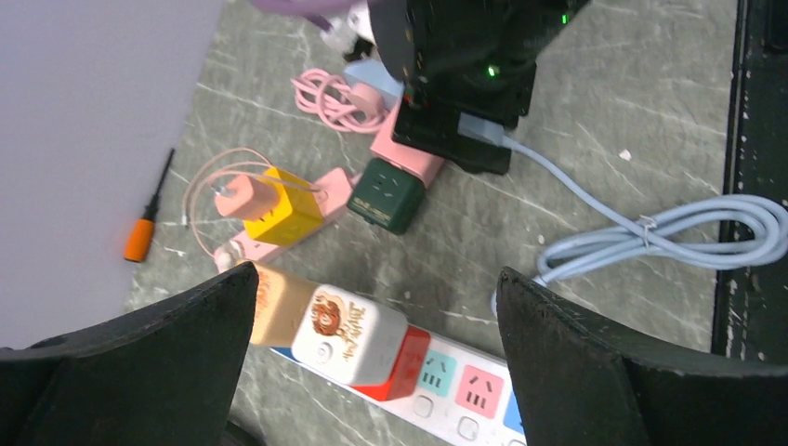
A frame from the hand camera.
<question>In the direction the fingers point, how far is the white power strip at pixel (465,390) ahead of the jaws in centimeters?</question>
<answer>2.6</answer>
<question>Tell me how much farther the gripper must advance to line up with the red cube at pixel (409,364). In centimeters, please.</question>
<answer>3.9</answer>
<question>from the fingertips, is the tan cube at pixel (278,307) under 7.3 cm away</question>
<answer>No</answer>
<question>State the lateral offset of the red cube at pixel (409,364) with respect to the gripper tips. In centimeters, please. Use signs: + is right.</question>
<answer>1.9</answer>
